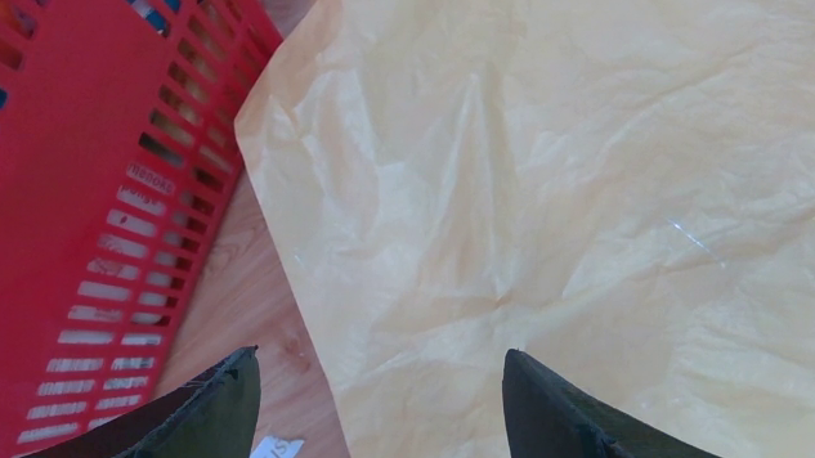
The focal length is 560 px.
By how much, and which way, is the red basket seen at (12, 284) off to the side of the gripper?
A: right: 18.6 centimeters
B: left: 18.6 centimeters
B
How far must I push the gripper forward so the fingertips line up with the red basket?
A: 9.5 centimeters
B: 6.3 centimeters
A
